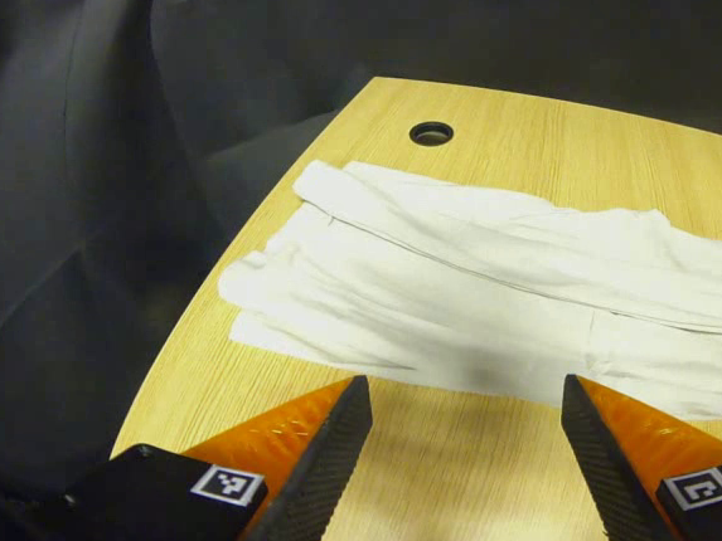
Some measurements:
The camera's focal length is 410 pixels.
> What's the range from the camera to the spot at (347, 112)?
575 millimetres
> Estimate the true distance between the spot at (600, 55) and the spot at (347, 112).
390 millimetres
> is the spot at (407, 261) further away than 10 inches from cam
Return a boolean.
true
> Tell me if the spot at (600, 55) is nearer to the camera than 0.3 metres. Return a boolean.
false
